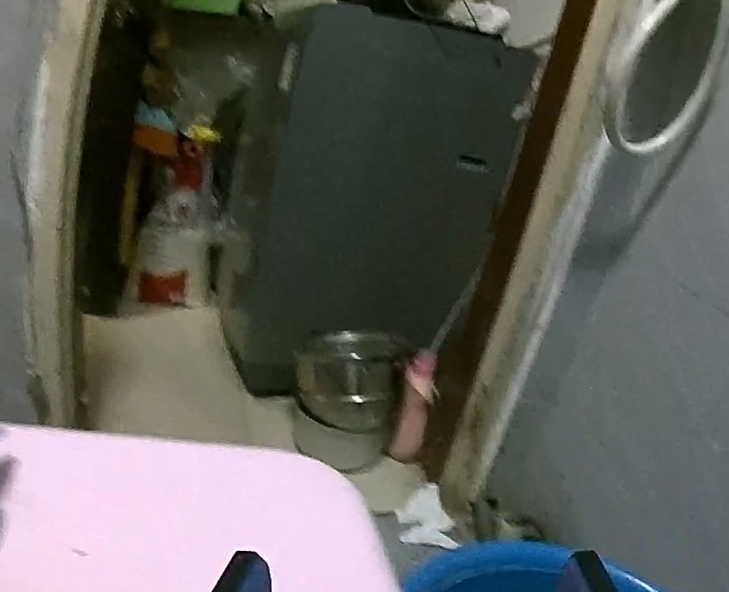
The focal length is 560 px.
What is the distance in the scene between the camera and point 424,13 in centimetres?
113.6

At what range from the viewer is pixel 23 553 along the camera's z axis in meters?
0.200

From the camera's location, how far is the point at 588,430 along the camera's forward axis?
87.1cm

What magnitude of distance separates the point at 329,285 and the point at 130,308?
27.88 inches

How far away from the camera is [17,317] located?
0.648m

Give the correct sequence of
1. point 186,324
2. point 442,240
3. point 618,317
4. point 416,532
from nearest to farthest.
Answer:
point 618,317 < point 416,532 < point 442,240 < point 186,324

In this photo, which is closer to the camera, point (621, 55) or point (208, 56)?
point (621, 55)

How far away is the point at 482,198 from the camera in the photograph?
4.014 ft

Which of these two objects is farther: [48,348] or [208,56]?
[208,56]

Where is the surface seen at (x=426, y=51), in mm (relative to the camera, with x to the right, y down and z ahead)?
(113, -497, 1050)

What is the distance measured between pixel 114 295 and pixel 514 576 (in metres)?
1.452

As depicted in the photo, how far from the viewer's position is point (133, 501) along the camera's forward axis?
0.818 ft

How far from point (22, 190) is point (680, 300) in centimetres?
89.6

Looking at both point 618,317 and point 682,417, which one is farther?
point 618,317

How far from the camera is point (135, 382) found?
1.220 meters

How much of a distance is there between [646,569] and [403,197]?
839 mm

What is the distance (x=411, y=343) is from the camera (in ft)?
3.929

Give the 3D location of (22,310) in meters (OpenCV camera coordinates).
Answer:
(-0.452, -0.004, 0.647)

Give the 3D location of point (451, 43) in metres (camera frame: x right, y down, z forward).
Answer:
(0.163, -0.524, 1.058)

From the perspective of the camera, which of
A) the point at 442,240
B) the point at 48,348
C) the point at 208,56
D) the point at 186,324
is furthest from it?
the point at 208,56

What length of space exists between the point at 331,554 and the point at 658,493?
2.157 ft

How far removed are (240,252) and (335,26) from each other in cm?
58.8

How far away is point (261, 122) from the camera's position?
4.046 feet
